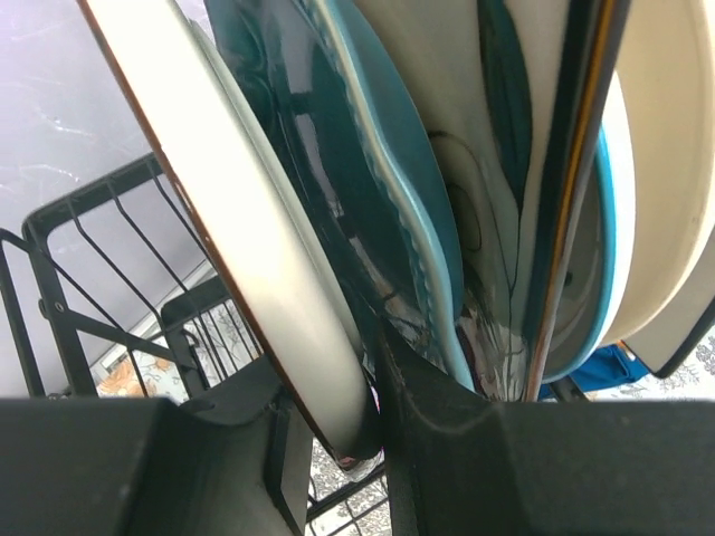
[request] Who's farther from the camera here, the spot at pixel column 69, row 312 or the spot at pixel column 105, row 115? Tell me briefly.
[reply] Looks like the spot at pixel column 105, row 115.
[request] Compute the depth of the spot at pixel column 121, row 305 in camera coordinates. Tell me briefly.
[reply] Maybe 46.6 cm.
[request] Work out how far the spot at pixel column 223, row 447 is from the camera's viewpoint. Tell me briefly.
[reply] That's 4.6 cm.
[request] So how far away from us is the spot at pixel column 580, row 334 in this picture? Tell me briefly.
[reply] 12.5 cm or so.
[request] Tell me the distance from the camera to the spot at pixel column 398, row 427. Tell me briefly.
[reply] Depth: 8.0 cm.
